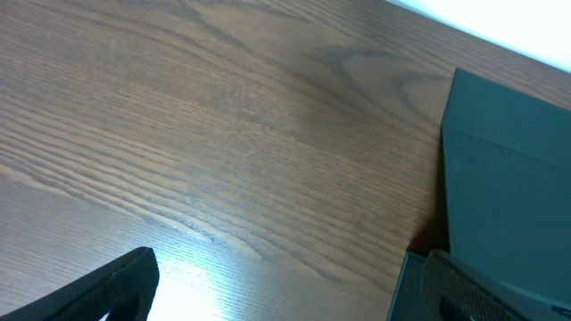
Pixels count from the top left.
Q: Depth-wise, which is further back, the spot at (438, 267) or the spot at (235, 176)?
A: the spot at (235, 176)
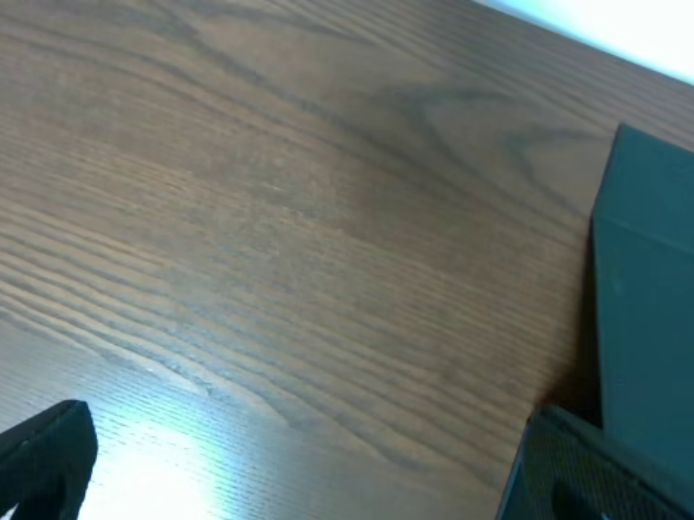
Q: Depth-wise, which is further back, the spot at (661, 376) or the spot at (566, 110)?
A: the spot at (566, 110)
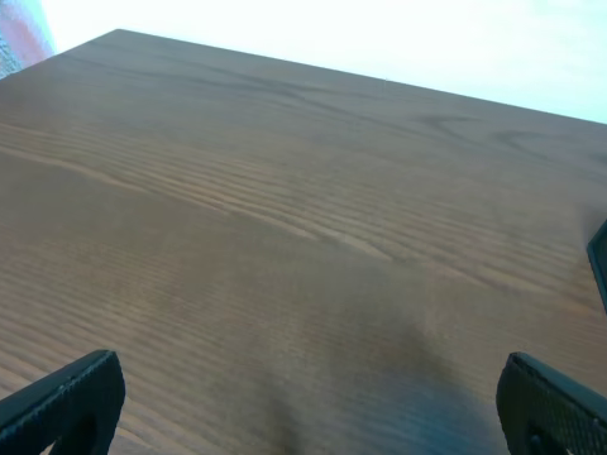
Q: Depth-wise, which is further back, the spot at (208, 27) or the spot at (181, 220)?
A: the spot at (208, 27)
